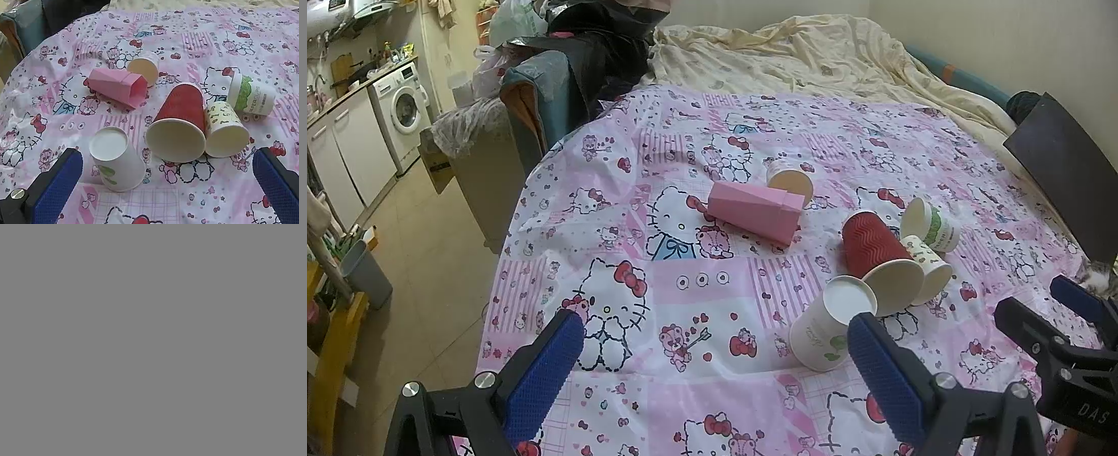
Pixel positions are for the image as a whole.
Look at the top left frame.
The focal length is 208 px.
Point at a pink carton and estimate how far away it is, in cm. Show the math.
Location: (118, 87)
Endpoints: (111, 99), (126, 69)
Size in the image = sqrt((126 - 111)^2 + (99 - 69)^2) = 34 px
Actual size: about 6.7 cm
Depth = focal length * actual size / size in the image = 208 * 6.7 / 34 = 41.0 cm
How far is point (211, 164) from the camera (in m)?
0.297
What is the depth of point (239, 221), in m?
0.216
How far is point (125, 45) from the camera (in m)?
0.593
